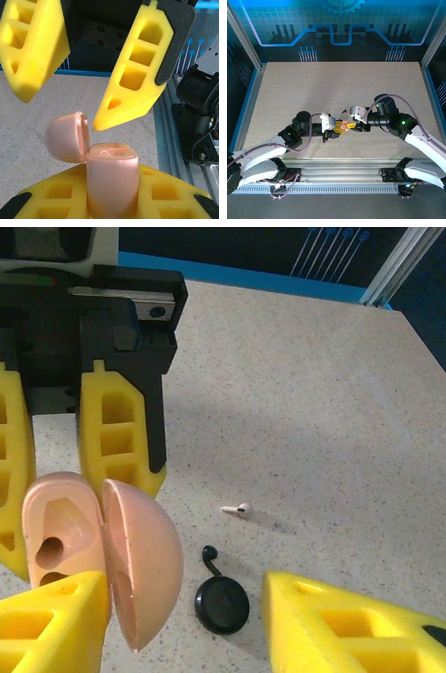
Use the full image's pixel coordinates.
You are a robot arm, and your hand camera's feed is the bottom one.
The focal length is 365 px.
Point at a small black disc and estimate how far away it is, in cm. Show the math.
Position in the image: (221, 603)
Endpoints: (202, 584), (242, 624)
Span in the image = sqrt((242 - 202)**2 + (624 - 584)**2) = 57 px
Actual span ~ 4.7 cm
Distance from the camera = focal length * actual span / span in the image = 365 * 4.7 / 57 = 30.1 cm
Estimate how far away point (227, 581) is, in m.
0.328
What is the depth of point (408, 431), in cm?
53.2
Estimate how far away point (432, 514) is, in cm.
45.0
